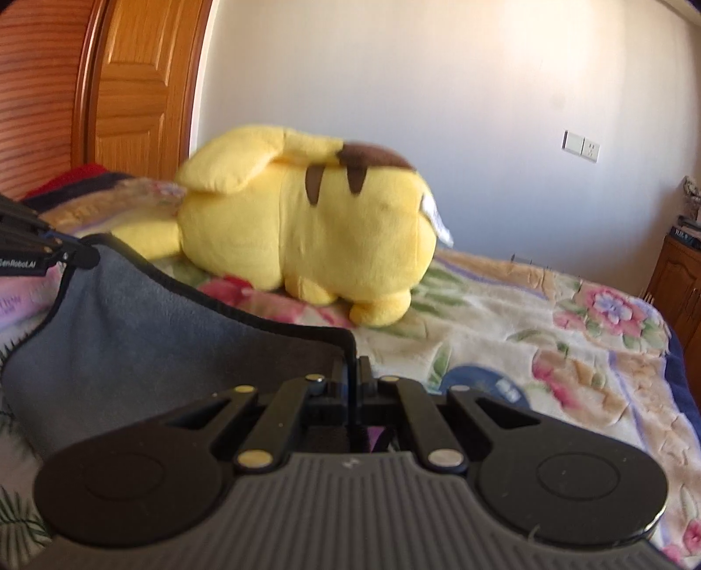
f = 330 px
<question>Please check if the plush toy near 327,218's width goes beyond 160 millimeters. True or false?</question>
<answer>True.</answer>
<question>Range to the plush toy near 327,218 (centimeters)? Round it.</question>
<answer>~39 centimeters.</answer>
